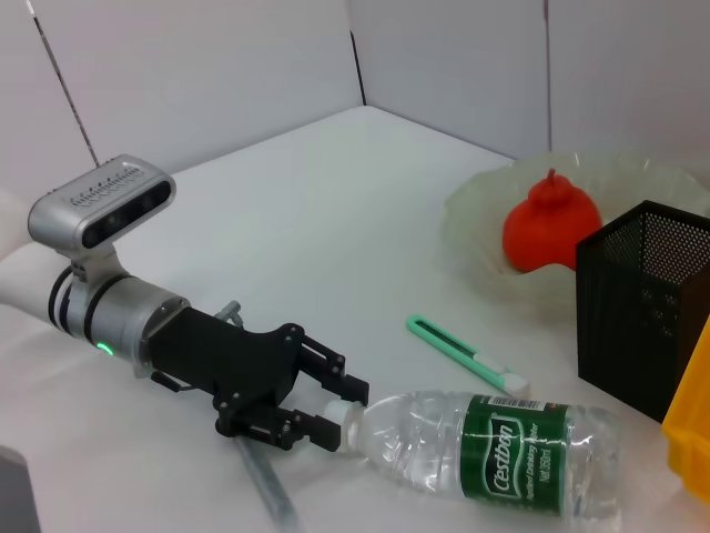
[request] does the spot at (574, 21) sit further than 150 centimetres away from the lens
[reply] no
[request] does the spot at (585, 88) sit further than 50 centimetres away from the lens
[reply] yes
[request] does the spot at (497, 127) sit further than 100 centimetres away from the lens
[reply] no
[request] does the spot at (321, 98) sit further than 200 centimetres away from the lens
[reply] no
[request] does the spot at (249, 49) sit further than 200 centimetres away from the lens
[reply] no
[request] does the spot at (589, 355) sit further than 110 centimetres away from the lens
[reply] no
